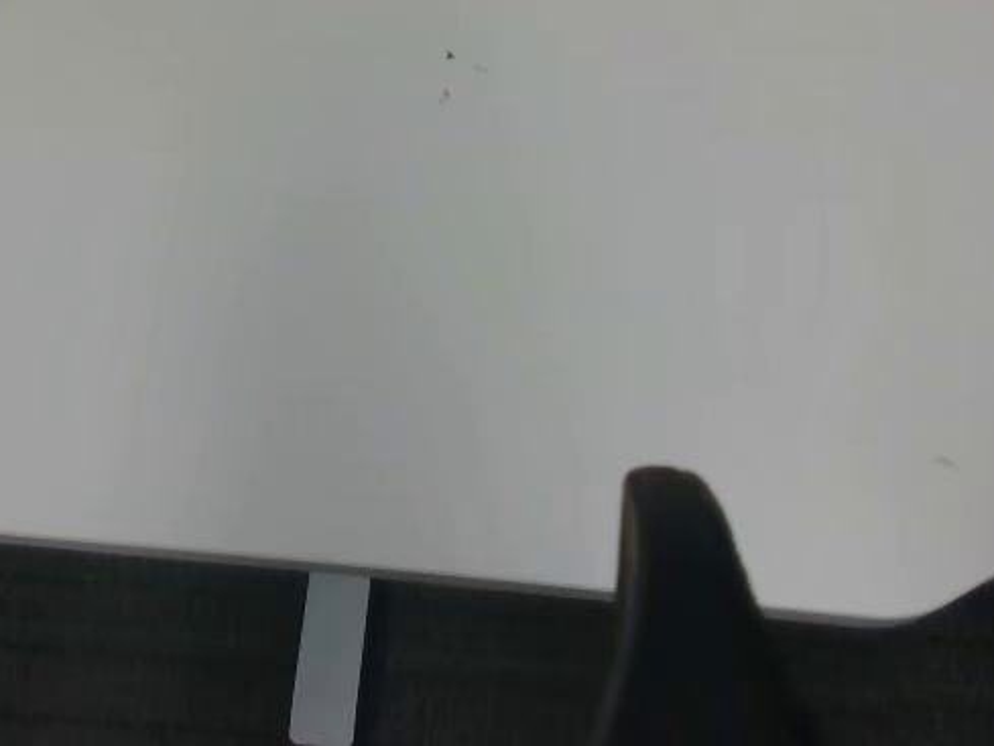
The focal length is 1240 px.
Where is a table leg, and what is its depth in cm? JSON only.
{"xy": [322, 716], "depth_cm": 132.8}
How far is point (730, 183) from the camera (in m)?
0.547
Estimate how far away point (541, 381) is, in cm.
51.0
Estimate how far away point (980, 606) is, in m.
1.346
